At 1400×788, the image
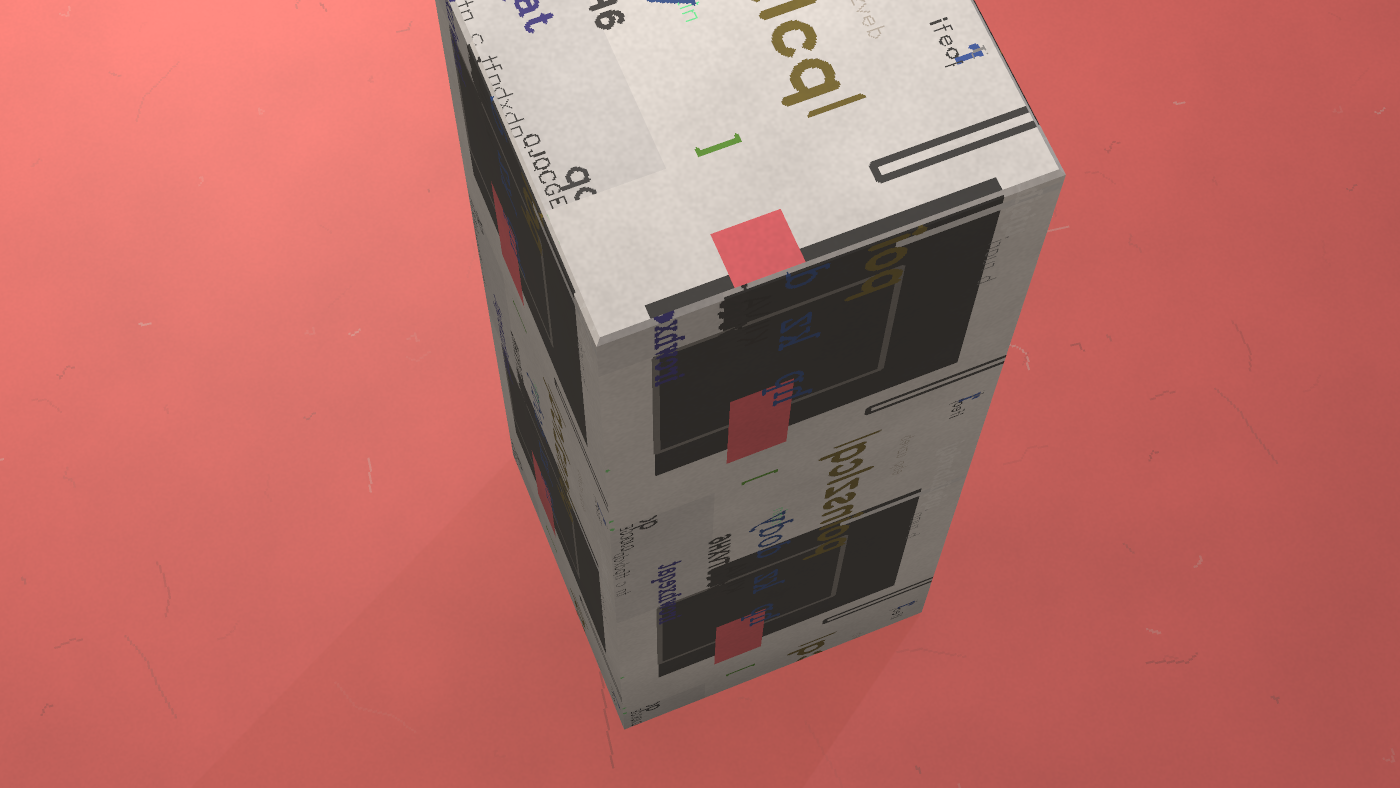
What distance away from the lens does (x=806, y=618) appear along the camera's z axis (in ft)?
1.57

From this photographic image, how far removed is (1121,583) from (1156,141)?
11.0 centimetres

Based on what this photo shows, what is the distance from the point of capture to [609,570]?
407 millimetres

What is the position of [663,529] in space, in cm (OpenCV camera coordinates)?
(-0.6, 2.3, 39.3)

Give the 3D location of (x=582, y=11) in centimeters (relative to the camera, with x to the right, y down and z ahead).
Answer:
(-1.7, -5.4, 33.3)

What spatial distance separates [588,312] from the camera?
31.5 cm

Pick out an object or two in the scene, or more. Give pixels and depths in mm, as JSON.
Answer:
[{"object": "box", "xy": [744, 305], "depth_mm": 321}]

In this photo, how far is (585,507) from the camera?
0.41 m

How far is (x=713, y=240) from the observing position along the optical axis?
31.9 centimetres

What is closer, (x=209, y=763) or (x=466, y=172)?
(x=466, y=172)

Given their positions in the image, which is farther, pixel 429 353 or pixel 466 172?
pixel 429 353

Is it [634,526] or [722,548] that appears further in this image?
[722,548]

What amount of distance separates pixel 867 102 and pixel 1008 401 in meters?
0.21

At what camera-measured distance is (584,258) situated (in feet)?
1.04

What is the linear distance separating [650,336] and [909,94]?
0.05 metres

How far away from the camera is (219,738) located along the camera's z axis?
1.641 ft

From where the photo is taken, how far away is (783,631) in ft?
1.58

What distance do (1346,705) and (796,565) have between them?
14.0 cm
